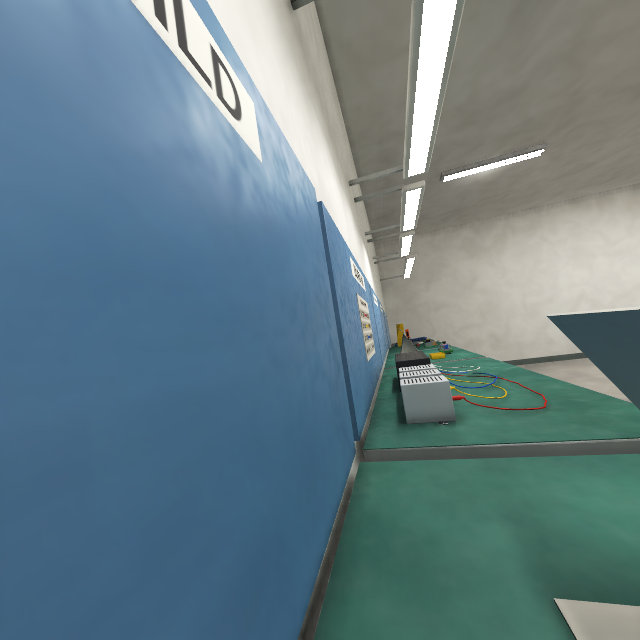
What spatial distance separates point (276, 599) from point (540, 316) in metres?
6.893

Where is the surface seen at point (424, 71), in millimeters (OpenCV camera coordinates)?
(409, -974, 1077)

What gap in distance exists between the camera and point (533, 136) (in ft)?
10.626

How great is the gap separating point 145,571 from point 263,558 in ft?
0.382

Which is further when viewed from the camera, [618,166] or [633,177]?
[633,177]

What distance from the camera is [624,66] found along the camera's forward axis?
2.434 meters

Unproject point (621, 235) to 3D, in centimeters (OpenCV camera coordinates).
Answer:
(568.0, -159.2, 518.0)

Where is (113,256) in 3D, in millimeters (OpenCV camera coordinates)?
(-100, -31, 133)

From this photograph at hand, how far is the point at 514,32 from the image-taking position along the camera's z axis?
1.989 meters

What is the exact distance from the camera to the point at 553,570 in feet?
0.941

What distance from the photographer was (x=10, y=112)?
10.3cm

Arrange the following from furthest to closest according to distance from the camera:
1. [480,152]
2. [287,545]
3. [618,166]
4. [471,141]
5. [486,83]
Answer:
[618,166] > [480,152] > [471,141] > [486,83] > [287,545]

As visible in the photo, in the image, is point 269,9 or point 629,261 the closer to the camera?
point 269,9

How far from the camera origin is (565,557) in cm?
29.9

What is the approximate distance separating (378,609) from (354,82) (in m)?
2.914

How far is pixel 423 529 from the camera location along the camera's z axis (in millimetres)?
371

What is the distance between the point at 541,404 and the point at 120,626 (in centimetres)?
97.1

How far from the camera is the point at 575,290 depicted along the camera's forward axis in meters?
5.346

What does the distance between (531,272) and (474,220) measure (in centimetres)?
154.3

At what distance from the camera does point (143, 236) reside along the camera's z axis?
15.2 cm

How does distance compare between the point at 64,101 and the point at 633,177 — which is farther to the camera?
the point at 633,177

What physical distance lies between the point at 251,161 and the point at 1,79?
0.758 ft

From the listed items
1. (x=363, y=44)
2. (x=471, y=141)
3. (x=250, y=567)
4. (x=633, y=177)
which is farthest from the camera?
(x=633, y=177)
